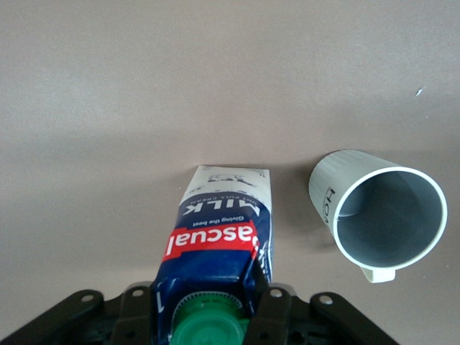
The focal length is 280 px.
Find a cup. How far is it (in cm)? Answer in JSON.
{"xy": [382, 208], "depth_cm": 27.3}
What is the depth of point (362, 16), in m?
0.256
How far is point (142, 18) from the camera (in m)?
0.264
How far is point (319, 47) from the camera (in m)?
0.264
